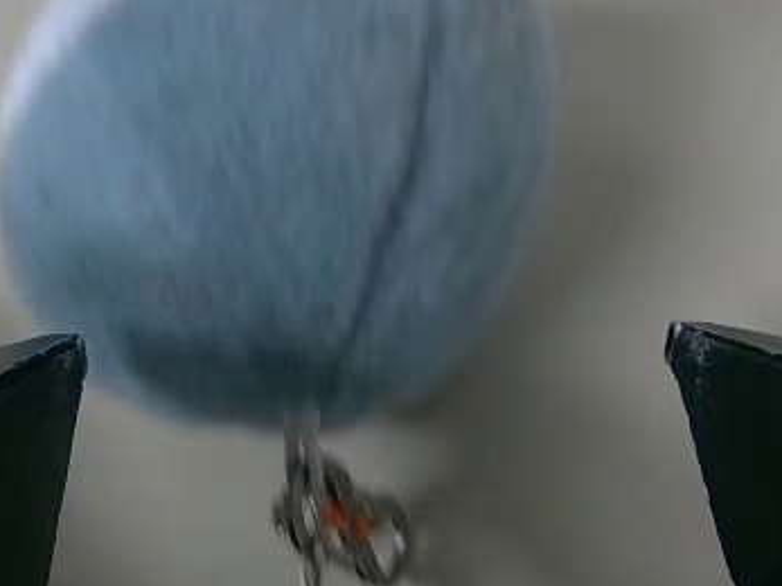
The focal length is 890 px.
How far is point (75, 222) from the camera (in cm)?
10.9
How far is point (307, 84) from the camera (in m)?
0.100
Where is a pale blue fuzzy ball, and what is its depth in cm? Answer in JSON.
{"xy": [276, 113], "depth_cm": 10.0}
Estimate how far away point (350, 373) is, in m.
0.104
